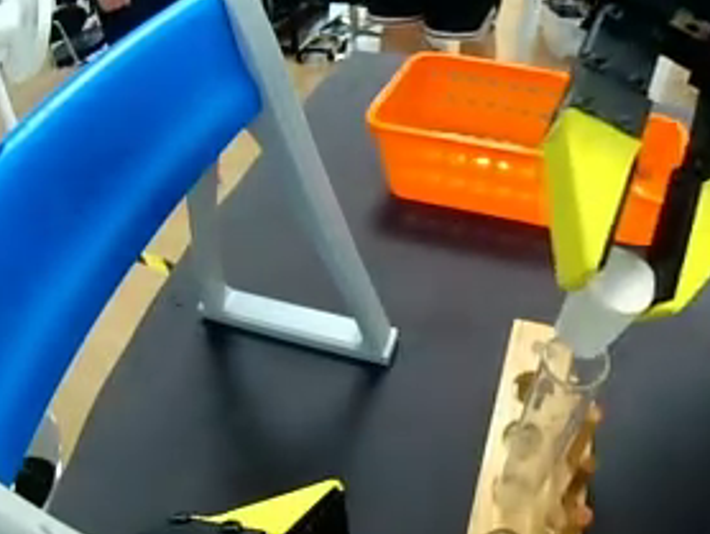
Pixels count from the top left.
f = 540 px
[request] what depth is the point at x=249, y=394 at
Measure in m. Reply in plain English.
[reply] I'd say 0.391m.
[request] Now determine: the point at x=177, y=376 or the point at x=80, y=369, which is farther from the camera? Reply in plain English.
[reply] Looks like the point at x=80, y=369.
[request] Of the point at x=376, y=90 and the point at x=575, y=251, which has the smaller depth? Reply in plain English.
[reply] Looks like the point at x=575, y=251.
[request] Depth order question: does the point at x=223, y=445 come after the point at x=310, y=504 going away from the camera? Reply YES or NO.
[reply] YES
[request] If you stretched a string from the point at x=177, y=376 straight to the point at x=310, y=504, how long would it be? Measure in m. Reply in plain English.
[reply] Somewhere around 0.343m.
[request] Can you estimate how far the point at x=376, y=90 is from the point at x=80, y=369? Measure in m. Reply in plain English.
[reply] Around 1.222m, point to point.
